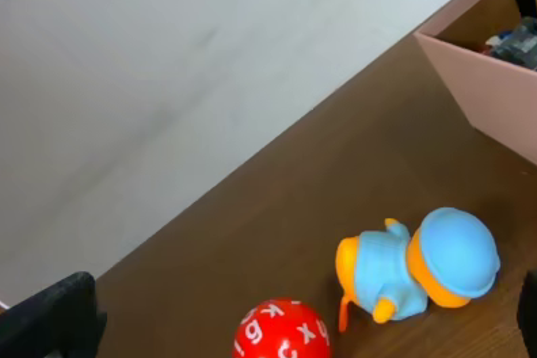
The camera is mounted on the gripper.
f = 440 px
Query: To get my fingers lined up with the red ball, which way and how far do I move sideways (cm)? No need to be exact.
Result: 2 centimeters to the left.
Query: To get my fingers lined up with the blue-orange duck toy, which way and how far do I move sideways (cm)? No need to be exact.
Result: 5 centimeters to the right.
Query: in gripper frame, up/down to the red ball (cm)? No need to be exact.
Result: I'd say 16 centimeters down.
